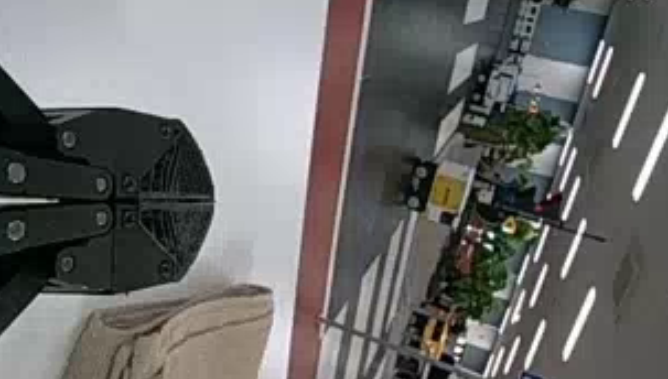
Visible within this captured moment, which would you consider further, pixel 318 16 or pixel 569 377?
pixel 569 377

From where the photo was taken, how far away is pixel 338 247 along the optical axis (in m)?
3.760

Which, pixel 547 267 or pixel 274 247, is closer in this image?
pixel 274 247

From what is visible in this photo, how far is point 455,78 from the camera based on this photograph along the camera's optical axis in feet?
21.851

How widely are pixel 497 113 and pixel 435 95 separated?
382.2 centimetres

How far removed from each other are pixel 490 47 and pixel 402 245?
16.852 feet

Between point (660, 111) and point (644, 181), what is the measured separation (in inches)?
40.02

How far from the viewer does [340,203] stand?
3.486 metres

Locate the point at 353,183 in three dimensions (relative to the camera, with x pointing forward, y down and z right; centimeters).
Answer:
(367.7, -4.1, 15.9)

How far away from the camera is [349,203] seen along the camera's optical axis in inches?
146.85

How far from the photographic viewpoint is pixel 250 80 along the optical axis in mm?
388

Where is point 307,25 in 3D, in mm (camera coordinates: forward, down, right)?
(444, -151, -23)

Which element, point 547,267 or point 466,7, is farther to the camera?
point 547,267

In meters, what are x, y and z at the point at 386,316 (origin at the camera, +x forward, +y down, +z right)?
(6.682, 1.795, 0.757)

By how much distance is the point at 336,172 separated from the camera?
324.1 cm

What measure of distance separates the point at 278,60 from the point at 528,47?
14307mm

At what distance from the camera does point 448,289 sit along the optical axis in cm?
1041.6

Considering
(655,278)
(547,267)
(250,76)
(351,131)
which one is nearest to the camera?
(250,76)

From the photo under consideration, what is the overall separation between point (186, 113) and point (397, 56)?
3.636 meters

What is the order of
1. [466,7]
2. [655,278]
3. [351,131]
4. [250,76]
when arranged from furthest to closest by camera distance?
[466,7] → [655,278] → [351,131] → [250,76]

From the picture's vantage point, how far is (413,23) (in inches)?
155.84

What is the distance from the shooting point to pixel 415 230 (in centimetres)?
693.4

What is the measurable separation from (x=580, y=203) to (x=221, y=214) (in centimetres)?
986.2
